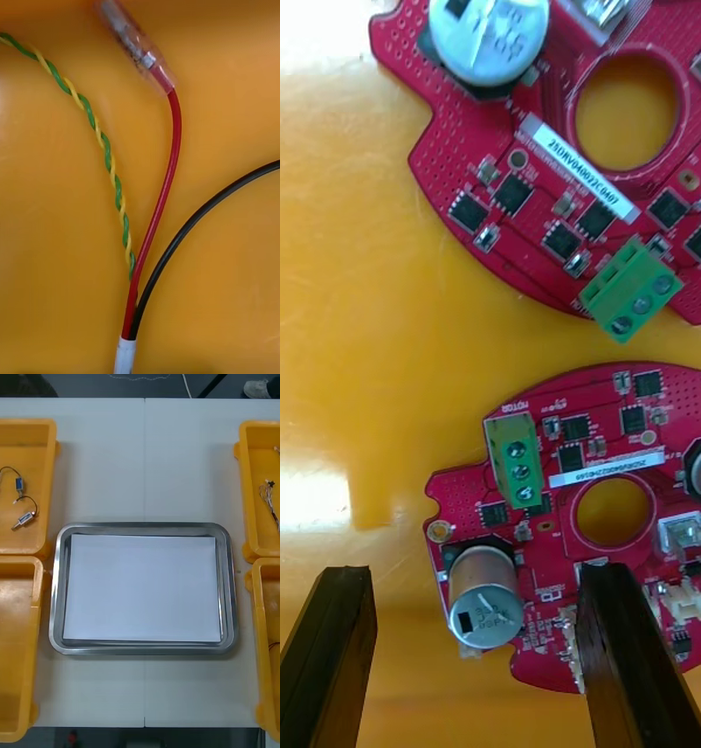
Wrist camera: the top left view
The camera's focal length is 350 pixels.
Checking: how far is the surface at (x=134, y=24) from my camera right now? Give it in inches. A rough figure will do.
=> Depth: 3 in.
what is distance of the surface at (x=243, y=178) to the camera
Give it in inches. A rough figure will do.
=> 3 in from the camera.
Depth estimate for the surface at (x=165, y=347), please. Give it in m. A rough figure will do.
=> About 0.09 m.
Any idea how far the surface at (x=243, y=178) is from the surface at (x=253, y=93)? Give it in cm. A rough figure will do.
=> Close to 2 cm.
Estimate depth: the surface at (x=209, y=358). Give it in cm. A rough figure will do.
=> That's 9 cm.
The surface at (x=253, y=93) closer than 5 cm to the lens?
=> no
